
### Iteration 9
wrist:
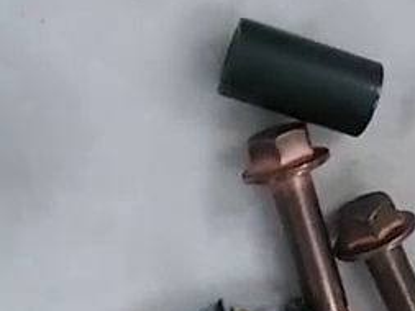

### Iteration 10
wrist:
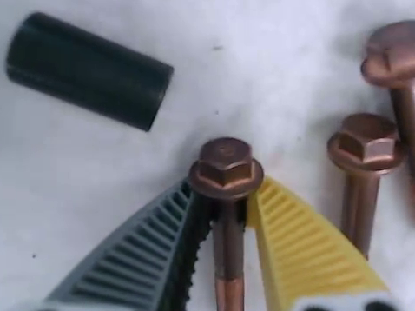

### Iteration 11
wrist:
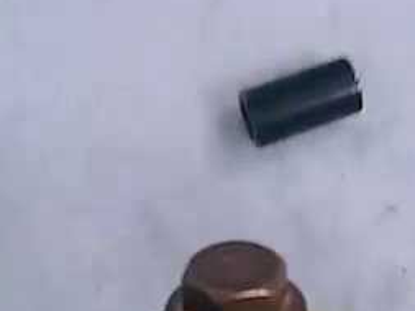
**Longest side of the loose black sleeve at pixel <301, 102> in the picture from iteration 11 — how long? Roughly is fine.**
35 mm

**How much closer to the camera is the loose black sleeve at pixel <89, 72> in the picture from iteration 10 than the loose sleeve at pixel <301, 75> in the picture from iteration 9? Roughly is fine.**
60 mm

